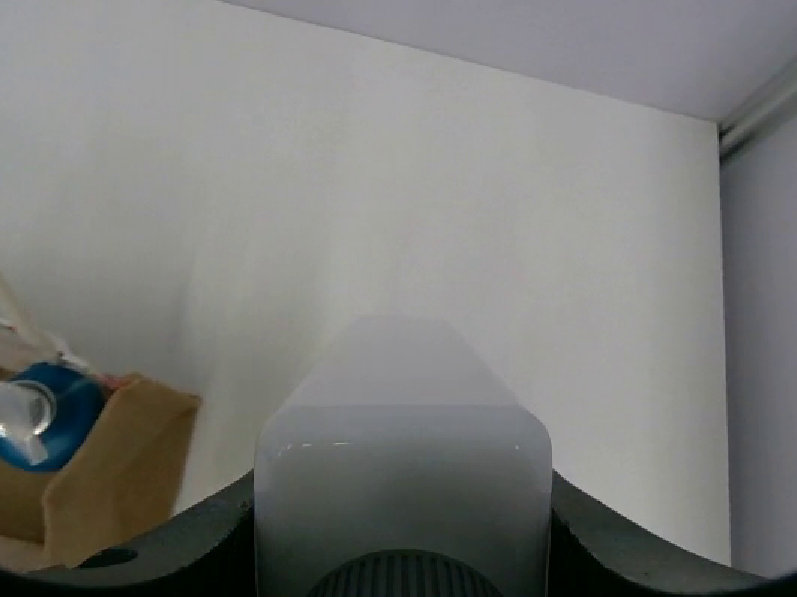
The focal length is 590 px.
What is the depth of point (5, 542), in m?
0.379
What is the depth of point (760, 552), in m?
0.511
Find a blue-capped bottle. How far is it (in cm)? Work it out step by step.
Position in the image: (38, 414)
Endpoints: (6, 460), (60, 364)
Size in pixels = sqrt((60 - 6)**2 + (460 - 364)**2) = 110 px
Physical size ~ 5.3 cm
Distance from the camera = focal length * physical size / size in pixels = 590 * 5.3 / 110 = 28.4 cm
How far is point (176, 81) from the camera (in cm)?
50.0
